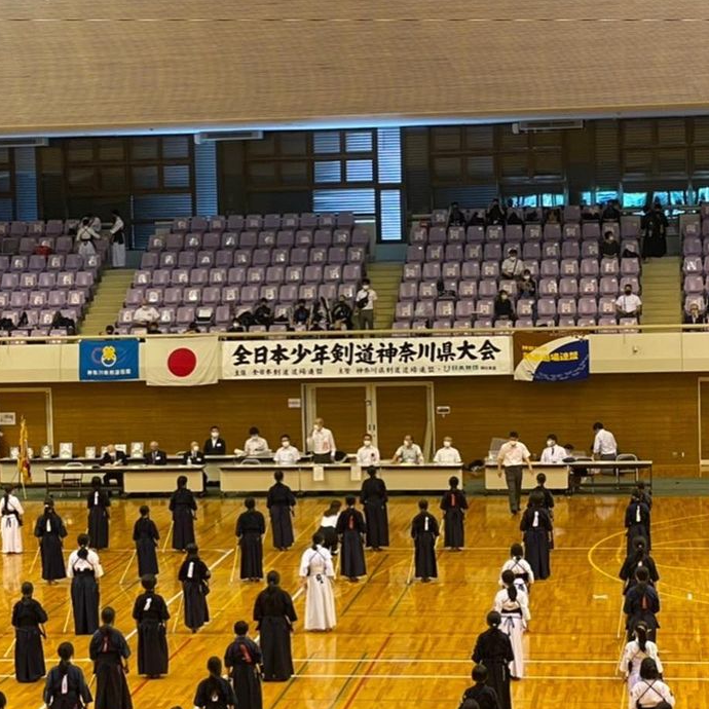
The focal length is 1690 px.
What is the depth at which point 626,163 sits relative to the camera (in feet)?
142

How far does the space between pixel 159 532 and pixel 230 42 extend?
12001 mm

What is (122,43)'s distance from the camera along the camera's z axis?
3681 cm

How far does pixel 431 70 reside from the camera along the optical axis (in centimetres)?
3628

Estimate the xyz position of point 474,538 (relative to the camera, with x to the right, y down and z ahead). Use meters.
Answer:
(2.03, 3.12, 28.66)

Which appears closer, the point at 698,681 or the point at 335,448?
the point at 698,681

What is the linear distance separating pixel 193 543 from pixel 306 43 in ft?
45.0

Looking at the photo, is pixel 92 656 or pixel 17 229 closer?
pixel 92 656

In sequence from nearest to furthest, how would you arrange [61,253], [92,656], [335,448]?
[92,656], [335,448], [61,253]

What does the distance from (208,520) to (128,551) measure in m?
3.16

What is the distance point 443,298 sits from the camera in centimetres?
3786

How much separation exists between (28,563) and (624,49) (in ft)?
55.6

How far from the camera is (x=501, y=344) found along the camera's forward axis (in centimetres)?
3543

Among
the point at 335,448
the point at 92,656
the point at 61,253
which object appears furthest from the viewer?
the point at 61,253

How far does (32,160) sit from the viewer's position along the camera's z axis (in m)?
45.4

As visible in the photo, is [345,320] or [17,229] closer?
[345,320]

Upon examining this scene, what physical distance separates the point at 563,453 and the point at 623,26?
366 inches

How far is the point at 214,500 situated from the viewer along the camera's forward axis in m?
33.7

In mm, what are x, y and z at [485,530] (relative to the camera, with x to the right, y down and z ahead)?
(2281, 3069, 29483)

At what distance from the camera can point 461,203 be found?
43.9 m

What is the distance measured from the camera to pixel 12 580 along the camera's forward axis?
2570 centimetres

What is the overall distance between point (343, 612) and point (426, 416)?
563 inches

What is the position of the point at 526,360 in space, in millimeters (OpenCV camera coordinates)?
(3585, 119, 35379)
